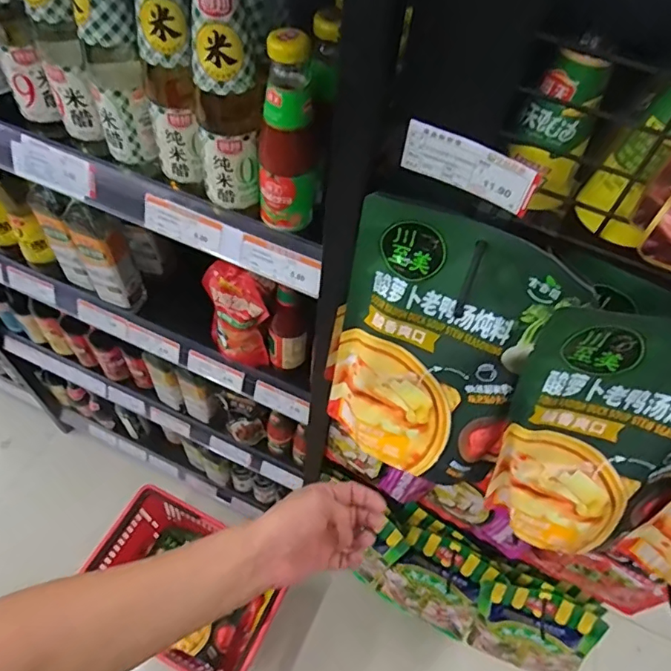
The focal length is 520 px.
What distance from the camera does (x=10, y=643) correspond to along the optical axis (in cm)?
34.8

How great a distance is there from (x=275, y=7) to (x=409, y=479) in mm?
581

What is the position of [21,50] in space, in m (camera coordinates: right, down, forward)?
(-0.304, -0.276, 0.504)

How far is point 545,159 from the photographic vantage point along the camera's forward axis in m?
0.353

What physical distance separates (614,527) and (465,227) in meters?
0.297

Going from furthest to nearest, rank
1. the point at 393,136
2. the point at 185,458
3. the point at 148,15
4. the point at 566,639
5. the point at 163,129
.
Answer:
the point at 185,458, the point at 566,639, the point at 163,129, the point at 148,15, the point at 393,136

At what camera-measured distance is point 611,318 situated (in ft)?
1.135

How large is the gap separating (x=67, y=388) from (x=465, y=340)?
115.3cm

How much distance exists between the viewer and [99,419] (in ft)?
4.335

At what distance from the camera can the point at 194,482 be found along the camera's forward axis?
1.378m

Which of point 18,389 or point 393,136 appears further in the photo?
point 18,389

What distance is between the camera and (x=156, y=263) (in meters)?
0.816

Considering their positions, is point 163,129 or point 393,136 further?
point 163,129

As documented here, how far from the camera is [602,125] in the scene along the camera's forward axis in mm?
406

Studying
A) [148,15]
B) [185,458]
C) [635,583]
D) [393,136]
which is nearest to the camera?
[393,136]

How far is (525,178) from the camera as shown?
340 mm

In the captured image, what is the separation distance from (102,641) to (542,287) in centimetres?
41.3

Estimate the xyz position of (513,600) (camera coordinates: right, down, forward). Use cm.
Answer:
(28.2, 42.1, 82.5)

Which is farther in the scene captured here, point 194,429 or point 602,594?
point 194,429

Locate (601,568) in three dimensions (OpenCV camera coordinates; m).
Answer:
(0.350, 0.306, 0.684)

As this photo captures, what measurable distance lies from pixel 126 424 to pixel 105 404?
0.427 feet

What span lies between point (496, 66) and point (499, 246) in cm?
12.3

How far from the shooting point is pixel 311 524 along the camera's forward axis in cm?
46.7
